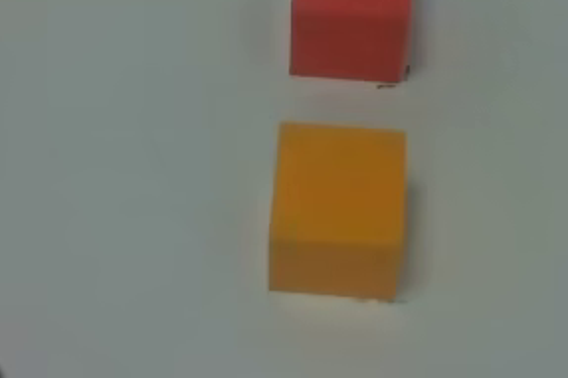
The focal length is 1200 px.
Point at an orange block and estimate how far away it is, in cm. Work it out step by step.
Pixel: (337, 214)
Edges: (332, 294), (346, 128)
Apparent span = √((346 - 332)² + (294 - 128)²) = 167 px
Physical span ≈ 5.4 cm
Distance = focal length · physical span / apparent span = 1200 · 5.4 / 167 = 38.8 cm
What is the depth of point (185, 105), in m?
0.433
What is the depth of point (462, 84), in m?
0.442
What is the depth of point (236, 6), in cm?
45.8
